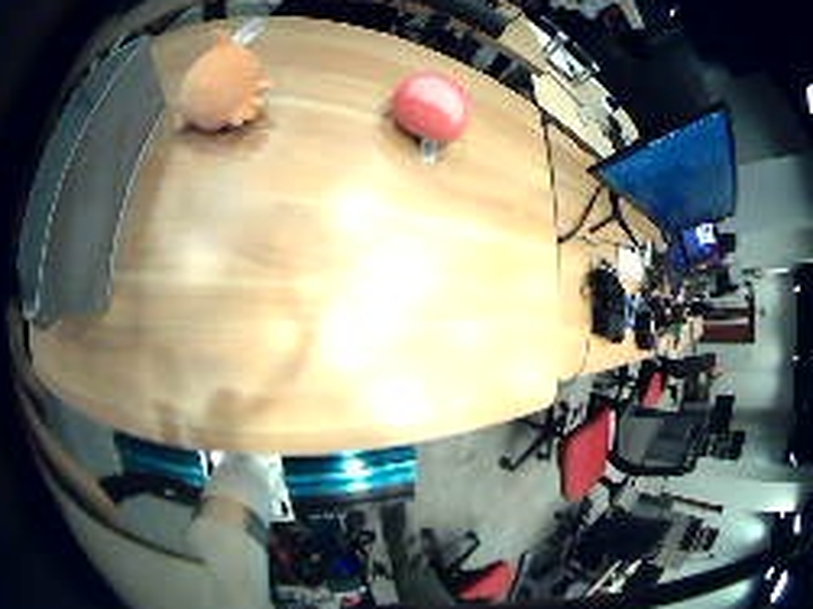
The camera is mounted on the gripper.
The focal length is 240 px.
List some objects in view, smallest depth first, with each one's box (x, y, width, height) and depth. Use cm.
- pink ball: [392, 71, 78, 72]; 28.5 cm
- red chair: [560, 405, 55, 97]; 93.2 cm
- red chair: [641, 369, 26, 39]; 150.2 cm

